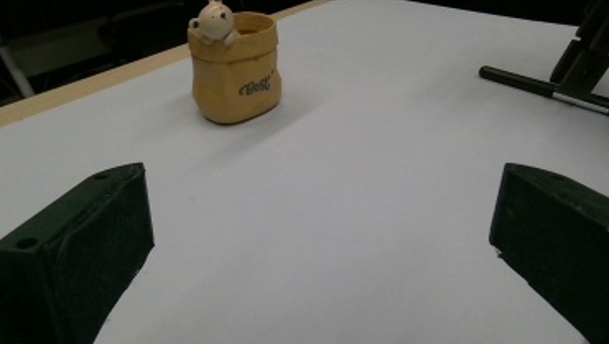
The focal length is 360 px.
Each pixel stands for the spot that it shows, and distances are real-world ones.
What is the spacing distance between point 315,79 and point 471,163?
194 millimetres

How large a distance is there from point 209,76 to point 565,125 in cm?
31.2

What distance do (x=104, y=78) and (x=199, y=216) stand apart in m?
0.335

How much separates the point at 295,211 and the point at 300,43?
319 millimetres

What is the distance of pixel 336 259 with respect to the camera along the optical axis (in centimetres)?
20.9

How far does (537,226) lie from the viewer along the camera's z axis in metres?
0.083

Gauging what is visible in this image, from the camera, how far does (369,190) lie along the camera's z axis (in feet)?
0.841

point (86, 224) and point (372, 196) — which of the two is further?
point (372, 196)

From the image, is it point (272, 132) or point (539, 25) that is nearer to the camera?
point (272, 132)

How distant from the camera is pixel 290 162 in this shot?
0.283m

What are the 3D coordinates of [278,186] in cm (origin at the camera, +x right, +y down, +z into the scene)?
(-1.9, 1.1, 26.0)

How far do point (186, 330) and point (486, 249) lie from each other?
17.5 cm

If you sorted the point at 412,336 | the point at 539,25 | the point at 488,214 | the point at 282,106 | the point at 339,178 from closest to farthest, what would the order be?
the point at 412,336
the point at 488,214
the point at 339,178
the point at 282,106
the point at 539,25

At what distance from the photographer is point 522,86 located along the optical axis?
0.365 m

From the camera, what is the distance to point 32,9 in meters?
1.455

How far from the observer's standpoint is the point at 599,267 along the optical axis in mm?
68

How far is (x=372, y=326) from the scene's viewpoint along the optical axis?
0.581 ft

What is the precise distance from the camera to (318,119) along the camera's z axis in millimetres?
333

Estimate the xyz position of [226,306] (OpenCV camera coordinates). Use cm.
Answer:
(-4.1, 7.1, 18.6)

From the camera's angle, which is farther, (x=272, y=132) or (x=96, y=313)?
(x=272, y=132)

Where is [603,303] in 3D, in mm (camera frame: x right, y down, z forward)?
(57, 25, 68)

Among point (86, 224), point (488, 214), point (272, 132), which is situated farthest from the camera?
point (272, 132)

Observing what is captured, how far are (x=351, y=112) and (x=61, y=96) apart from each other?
35.2cm
